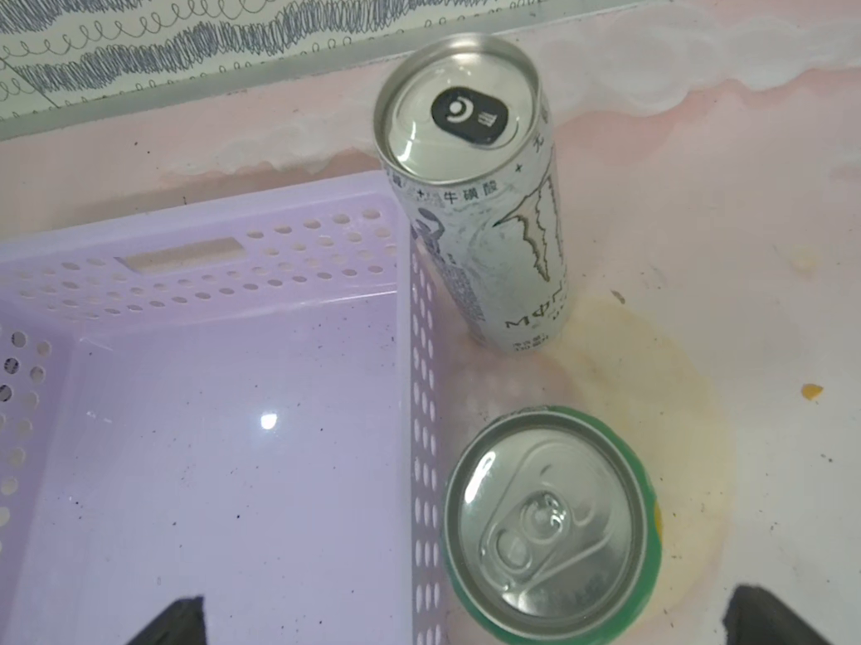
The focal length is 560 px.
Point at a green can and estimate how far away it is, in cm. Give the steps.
Location: (551, 511)
Endpoints: (444, 531), (660, 531)
Apparent span = 660 - 444 = 216 px
Physical span ≈ 5.8 cm
Depth = focal length × physical span / apparent span = 560 × 5.8 / 216 = 15.0 cm
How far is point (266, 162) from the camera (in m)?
0.380
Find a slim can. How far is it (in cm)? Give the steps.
Location: (463, 132)
Endpoints: (411, 218), (554, 173)
Apparent span = √((554 - 411)² + (218 - 173)²) = 150 px
Physical span ≈ 4.8 cm
Depth = focal length × physical span / apparent span = 560 × 4.8 / 150 = 17.9 cm
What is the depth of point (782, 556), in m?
0.233
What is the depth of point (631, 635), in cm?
23.3
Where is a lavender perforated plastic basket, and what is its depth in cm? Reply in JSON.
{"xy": [158, 429], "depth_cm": 31.8}
